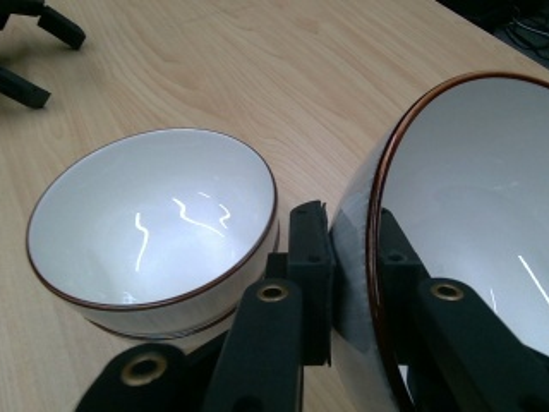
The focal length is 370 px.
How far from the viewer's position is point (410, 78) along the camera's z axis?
382 mm

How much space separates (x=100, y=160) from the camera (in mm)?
202

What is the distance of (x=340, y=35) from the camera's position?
429mm

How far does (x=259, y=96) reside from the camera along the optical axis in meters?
0.369

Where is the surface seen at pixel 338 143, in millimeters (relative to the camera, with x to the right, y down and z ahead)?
(58, -56, 331)

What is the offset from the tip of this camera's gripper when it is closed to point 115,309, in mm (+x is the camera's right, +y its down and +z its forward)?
(-79, 33, 37)

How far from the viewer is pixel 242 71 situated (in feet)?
1.289

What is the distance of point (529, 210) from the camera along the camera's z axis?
121 mm

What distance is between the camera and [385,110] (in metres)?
0.354

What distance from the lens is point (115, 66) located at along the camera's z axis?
0.401m

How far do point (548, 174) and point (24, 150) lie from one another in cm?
37.2

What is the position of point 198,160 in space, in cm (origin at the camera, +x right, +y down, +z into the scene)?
(-4.1, -2.5, 20.8)

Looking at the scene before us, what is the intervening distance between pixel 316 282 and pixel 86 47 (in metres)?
0.447

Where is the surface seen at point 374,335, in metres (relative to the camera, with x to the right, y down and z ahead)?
(0.018, 0.023, 0.064)

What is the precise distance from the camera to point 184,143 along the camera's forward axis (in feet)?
0.688

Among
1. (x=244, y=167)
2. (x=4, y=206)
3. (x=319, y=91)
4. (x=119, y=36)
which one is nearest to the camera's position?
(x=244, y=167)

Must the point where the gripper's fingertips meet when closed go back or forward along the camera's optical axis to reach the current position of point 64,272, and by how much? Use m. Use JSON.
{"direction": "forward", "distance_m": 0.057}

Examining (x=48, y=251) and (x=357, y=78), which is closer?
(x=48, y=251)

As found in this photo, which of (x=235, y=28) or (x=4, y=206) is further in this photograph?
(x=235, y=28)

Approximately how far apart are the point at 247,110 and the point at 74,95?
16.8 cm

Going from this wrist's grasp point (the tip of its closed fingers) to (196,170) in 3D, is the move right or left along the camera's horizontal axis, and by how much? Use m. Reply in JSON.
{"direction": "left", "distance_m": 0.061}

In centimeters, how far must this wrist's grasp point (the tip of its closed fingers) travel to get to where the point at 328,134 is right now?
23.9

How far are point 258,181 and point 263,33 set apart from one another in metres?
0.302

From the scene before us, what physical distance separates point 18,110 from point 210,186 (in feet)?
0.870

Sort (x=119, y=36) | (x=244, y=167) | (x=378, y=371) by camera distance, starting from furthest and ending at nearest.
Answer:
(x=119, y=36), (x=244, y=167), (x=378, y=371)

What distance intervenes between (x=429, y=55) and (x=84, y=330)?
1.367ft

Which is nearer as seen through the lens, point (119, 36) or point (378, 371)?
point (378, 371)
